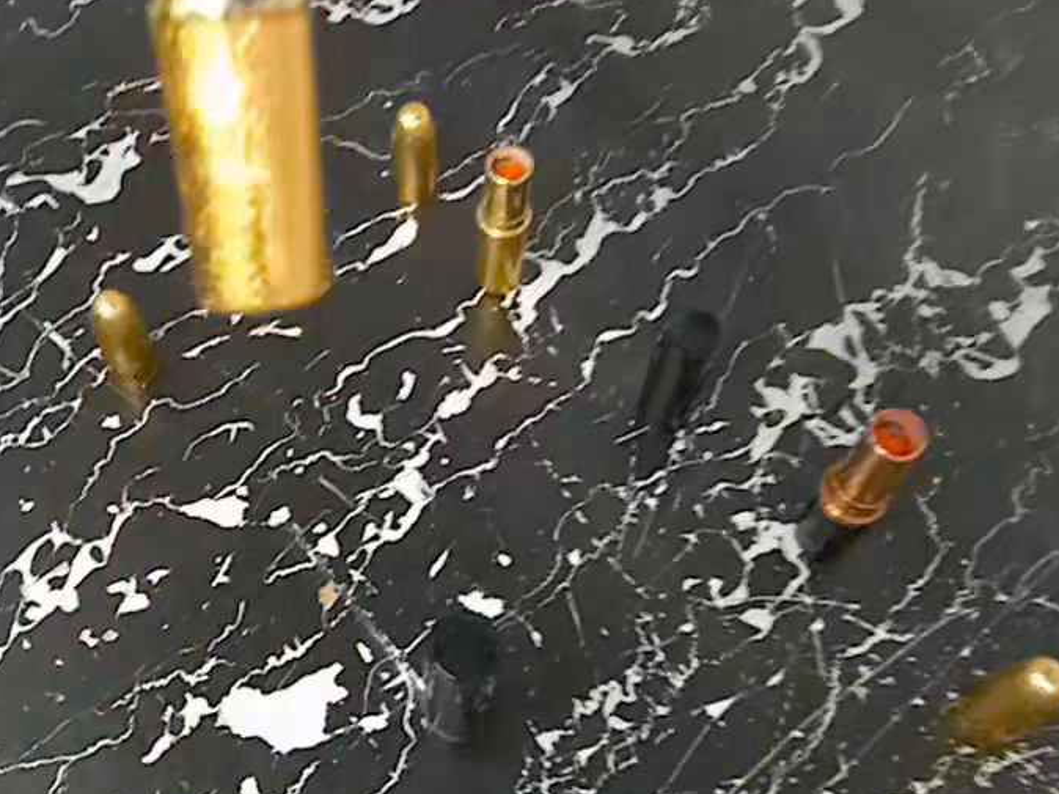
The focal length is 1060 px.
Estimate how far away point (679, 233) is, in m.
0.423
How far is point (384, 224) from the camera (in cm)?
43.3
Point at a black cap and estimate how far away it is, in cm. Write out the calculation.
Location: (458, 651)
Edge pixels: (449, 740), (464, 614)
Size in pixels = √((464 - 449)² + (740 - 614)²) = 127 px
Physical size ≈ 3.7 cm
Distance = focal length × physical size / size in pixels = 1060 × 3.7 / 127 = 30.9 cm
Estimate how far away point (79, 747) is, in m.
0.350
